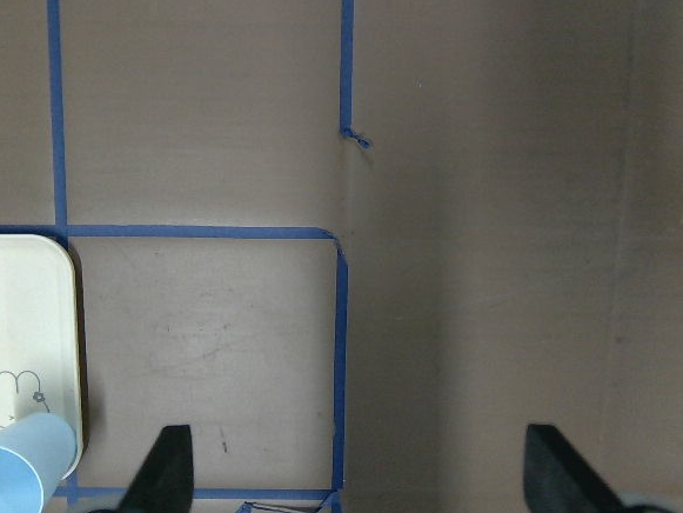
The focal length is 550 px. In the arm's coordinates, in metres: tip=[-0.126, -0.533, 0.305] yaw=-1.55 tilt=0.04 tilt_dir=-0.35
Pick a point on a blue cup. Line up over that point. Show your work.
Blue cup: at (6, 475)
Going straight down, the gripper lands at: (333, 280)
Offset right in the picture ≈ -0.283 m
Offset up in the picture ≈ -0.157 m
Picture right, in the arm's axes = (cos(yaw), sin(yaw)) = (cos(-1.55), sin(-1.55)) = (0.021, -1.000)
Picture up, in the arm's axes = (-sin(yaw), cos(yaw)) = (1.000, 0.021)
Move = offset right × picture right + offset up × picture up = -0.283 × (0.021, -1.000) + (-0.157) × (1.000, 0.021) = (-0.163, 0.280) m
Target = tip + move = (-0.126, -0.533) + (-0.163, 0.280) = (-0.289, -0.253) m
Length of the move = √((-0.163)² + 0.280²) = 0.324 m
Lined up to begin with (within 0.02 m)? 0.324 ≥ 0.02, so no
